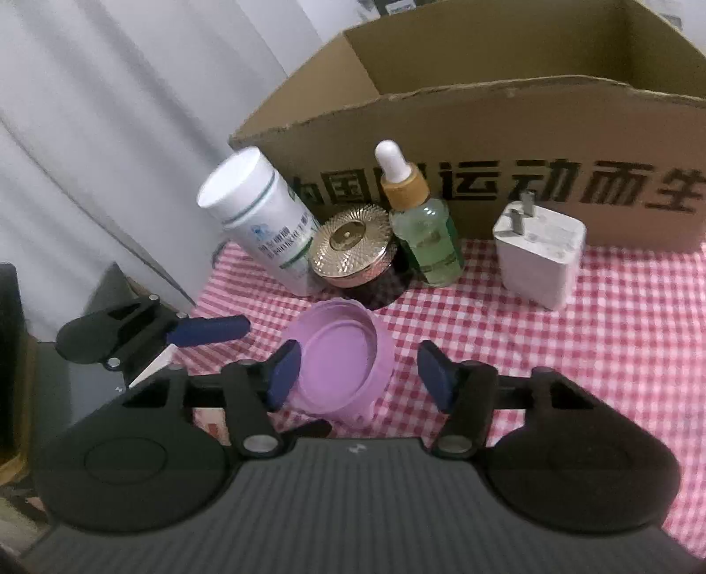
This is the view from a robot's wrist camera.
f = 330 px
- Give the pixel coordinates of the cardboard box. If something is missing from the image, reply "skip".
- [507, 110]
- Where in the image can you see a purple lid? If something is missing from the image, reply "skip".
- [339, 353]
- Less than 30 centimeters between the lens and pixel [598, 171]?
- Yes.
- How far is pixel [443, 176] from where the picture was taken? No need to be exact.
- 17 centimeters.
